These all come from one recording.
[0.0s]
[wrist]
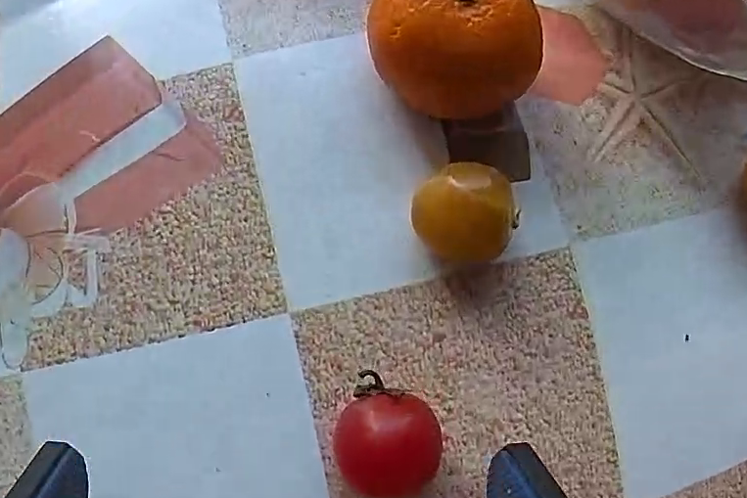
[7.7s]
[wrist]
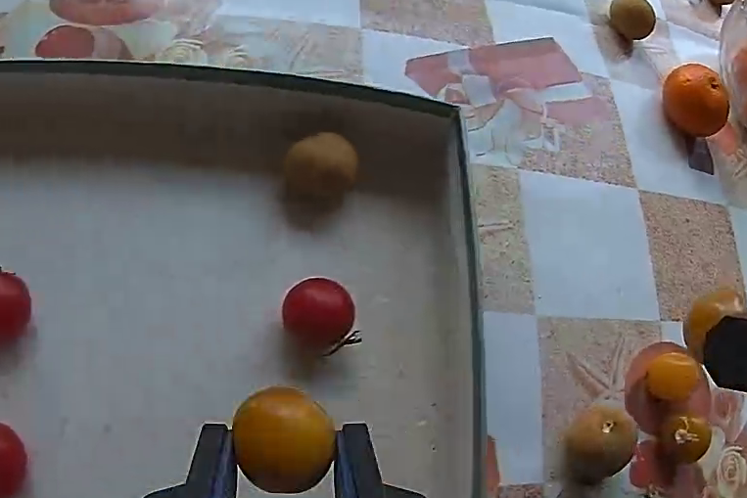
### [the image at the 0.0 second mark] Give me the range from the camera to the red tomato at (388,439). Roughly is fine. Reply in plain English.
Around 4 inches.

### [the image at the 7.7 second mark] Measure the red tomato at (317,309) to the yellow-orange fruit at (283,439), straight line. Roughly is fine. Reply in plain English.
roughly 3 inches

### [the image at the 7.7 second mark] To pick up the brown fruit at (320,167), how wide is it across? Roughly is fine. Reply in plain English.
Maybe 1 inch.

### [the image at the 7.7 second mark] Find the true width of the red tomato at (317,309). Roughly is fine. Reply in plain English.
The red tomato at (317,309): about 1 inch.

